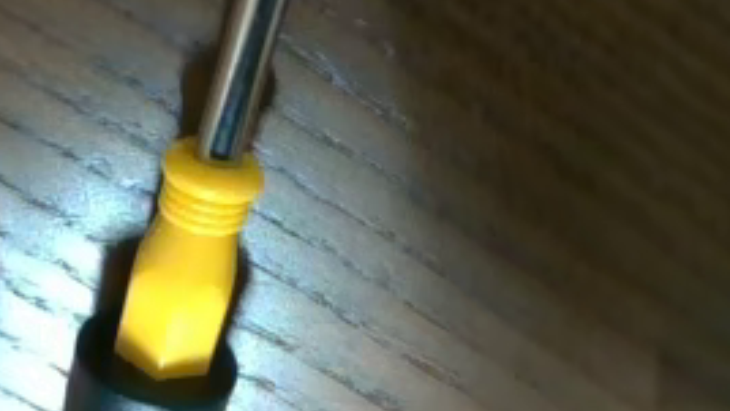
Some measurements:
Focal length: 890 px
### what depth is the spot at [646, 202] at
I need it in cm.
The camera is 10.4 centimetres from the spot at [646, 202].

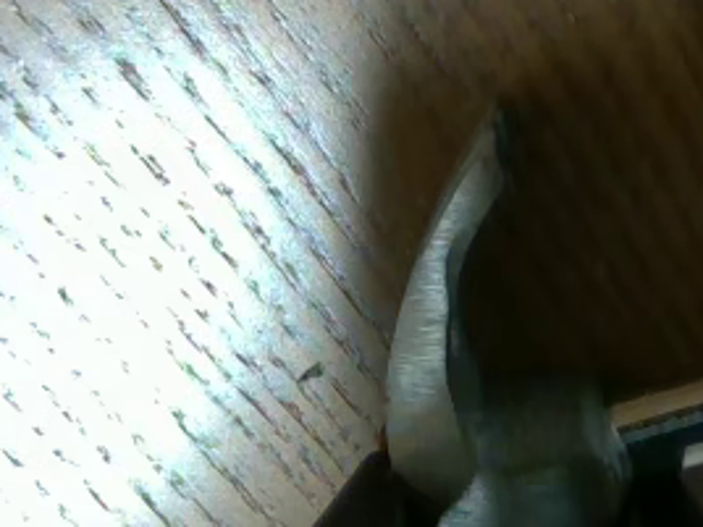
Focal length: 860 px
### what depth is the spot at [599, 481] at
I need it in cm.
The camera is 7.9 centimetres from the spot at [599, 481].

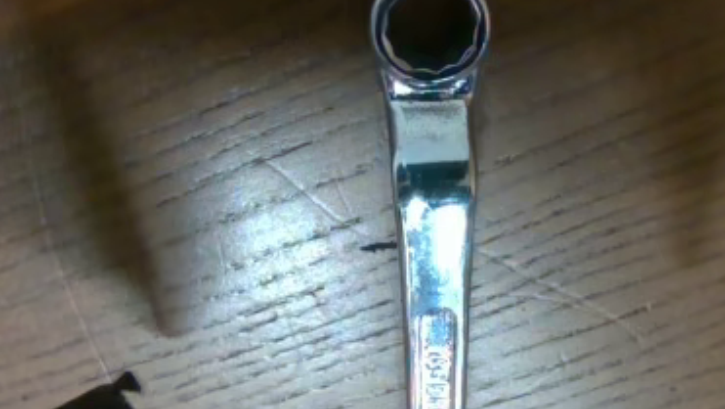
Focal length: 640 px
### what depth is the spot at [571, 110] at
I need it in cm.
The camera is 9.2 centimetres from the spot at [571, 110].

